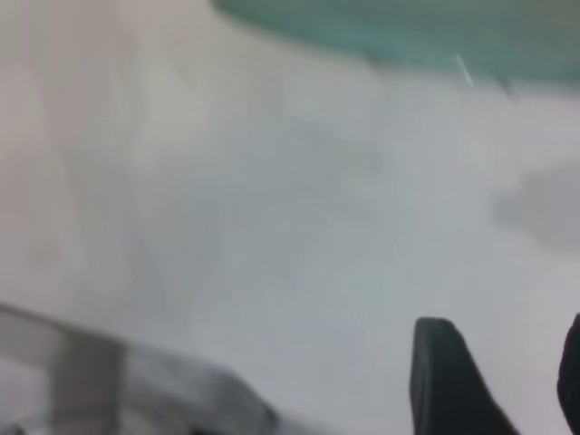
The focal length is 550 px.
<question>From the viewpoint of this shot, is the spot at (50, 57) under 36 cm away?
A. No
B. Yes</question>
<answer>A</answer>
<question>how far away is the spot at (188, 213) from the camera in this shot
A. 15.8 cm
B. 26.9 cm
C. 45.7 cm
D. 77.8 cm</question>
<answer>C</answer>
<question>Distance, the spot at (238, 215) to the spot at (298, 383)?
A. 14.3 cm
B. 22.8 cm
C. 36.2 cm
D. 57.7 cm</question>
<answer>A</answer>
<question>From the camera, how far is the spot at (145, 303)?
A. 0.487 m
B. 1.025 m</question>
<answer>A</answer>
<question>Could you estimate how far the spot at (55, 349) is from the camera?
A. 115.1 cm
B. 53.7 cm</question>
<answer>B</answer>
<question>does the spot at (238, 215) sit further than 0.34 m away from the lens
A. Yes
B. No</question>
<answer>A</answer>
